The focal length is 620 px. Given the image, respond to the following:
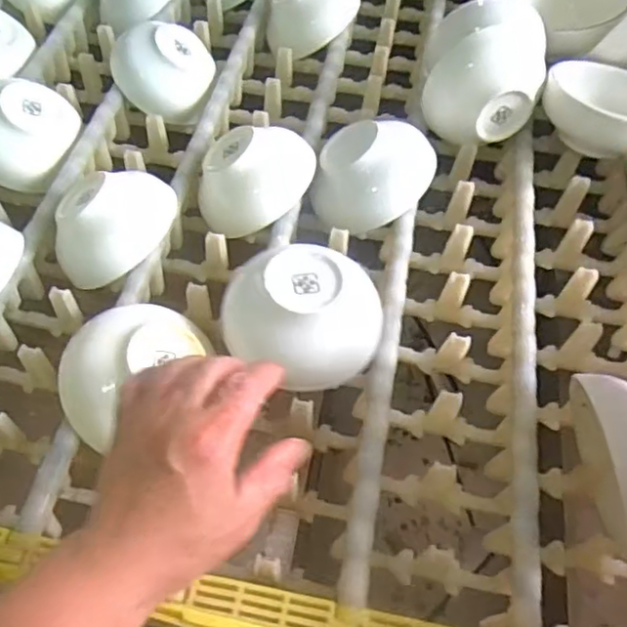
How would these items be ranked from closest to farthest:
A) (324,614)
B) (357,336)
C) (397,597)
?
(324,614) → (357,336) → (397,597)

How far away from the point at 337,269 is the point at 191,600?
0.23 metres

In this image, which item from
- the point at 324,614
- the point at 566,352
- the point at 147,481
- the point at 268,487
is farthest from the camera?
the point at 566,352

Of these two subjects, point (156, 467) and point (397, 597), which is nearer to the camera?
point (156, 467)

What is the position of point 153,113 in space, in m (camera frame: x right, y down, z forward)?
(-0.155, -0.194, 0.605)

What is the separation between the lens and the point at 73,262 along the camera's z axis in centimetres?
51.5

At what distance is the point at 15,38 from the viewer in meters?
0.66

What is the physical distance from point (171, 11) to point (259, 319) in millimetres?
467

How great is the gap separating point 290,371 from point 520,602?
19.6 centimetres

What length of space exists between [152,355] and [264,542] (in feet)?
1.13

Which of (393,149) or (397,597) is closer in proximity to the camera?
(393,149)

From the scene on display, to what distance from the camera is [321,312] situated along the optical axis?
42.2 centimetres

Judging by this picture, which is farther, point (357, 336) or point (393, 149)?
point (393, 149)

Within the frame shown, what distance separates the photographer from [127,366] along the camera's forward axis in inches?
15.75

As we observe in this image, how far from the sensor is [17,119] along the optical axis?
0.55 meters

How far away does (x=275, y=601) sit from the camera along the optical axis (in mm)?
366

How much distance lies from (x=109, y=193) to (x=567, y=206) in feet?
1.35

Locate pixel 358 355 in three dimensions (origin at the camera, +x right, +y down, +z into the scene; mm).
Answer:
(32, 30, 445)

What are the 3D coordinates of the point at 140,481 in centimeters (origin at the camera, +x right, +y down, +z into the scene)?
(-8.2, 8.0, 29.4)

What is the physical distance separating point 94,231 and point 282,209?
156mm

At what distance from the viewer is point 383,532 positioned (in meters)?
0.84

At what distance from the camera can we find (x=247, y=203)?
52.6 centimetres

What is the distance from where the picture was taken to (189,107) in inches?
24.39
